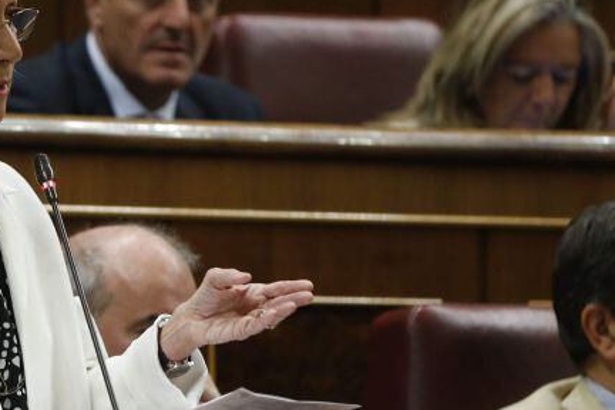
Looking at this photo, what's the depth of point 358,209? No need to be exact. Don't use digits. Three hundred fifty-three centimetres.
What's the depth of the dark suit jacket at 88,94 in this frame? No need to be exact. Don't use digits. Three hundred ninety-two centimetres.
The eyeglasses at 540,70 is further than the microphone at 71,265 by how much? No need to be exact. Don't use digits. One hundred twenty-nine centimetres.
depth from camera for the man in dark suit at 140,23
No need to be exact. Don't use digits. Three hundred ninety-seven centimetres.
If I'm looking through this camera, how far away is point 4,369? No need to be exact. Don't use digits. Two hundred sixty-six centimetres.
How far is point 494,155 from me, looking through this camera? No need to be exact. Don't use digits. Three hundred fifty-seven centimetres.
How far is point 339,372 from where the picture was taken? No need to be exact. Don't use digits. Three hundred forty-eight centimetres.
